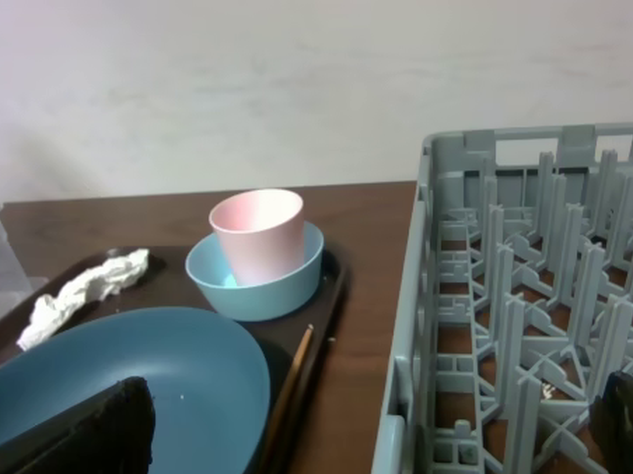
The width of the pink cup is 67 millimetres.
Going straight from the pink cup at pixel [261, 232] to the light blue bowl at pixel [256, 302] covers 59 millimetres.
